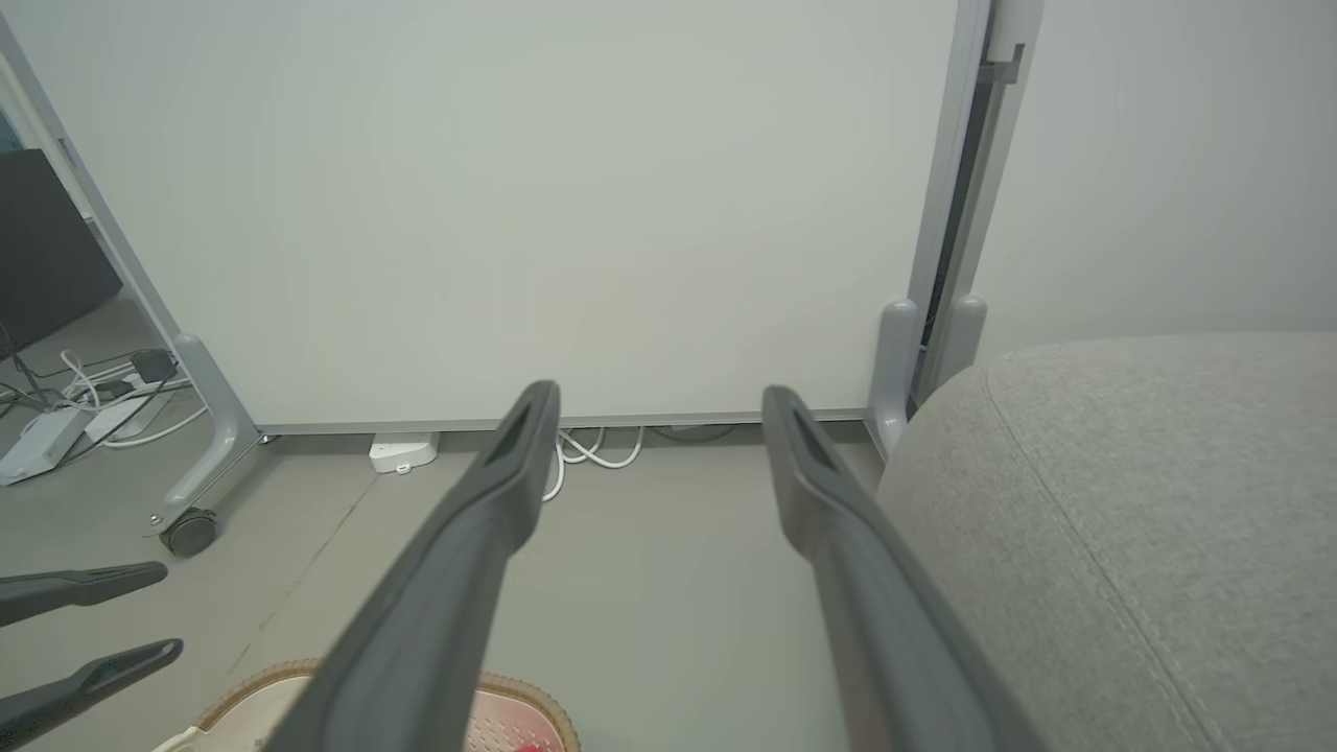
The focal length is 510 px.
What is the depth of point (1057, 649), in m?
0.20
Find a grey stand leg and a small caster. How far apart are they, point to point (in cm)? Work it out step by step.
Grey stand leg: at (898, 337), depth ≈ 62.1 cm
Small caster: at (192, 531), depth ≈ 66.7 cm
Difference in the image plane ≈ 96.1 cm
Depth difference = 66.7 - 62.1 = 4.6 cm
Distance = sqrt(difference in the image plane^2 + depth difference^2) = sqrt(96.1^2 + 4.6^2) = 96.2 cm
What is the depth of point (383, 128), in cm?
52.6
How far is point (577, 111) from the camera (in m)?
0.51
